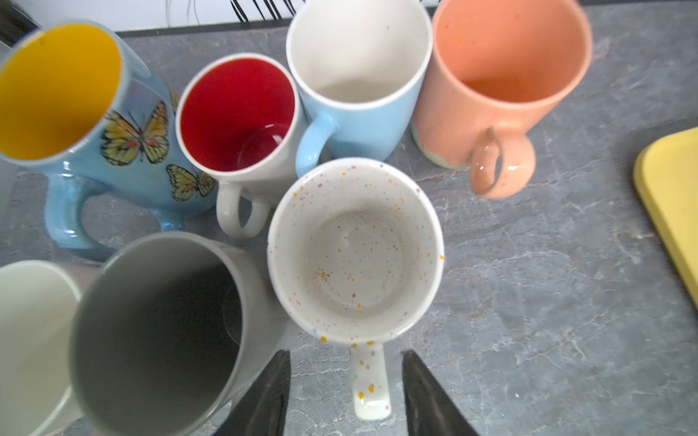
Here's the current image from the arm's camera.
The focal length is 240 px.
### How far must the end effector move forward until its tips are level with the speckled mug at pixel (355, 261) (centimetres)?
11.7 centimetres along the approach axis.

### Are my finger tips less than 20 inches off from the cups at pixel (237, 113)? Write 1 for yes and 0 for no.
1

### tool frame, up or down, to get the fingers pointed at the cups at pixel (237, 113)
You'd move up.

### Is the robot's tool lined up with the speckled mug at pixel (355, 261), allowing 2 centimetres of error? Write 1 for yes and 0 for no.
0

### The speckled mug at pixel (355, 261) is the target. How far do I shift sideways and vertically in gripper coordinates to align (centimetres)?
You'd move 1.0 centimetres right and 3.8 centimetres down.

